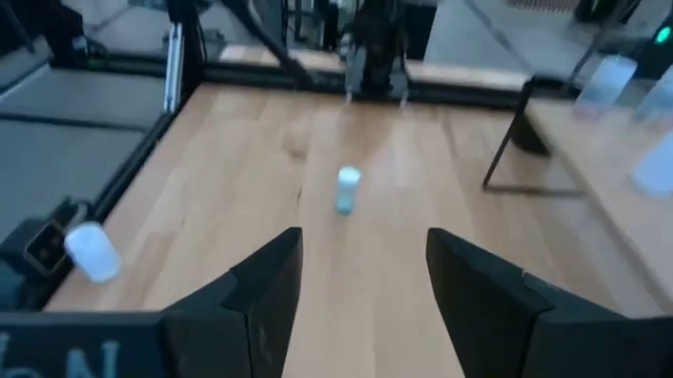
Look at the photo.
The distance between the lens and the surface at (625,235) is 26.7 centimeters.
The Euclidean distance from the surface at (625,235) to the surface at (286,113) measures 51.5 centimeters.
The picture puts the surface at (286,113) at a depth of 63.0 centimeters.
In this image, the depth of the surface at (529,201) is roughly 50.6 centimeters.
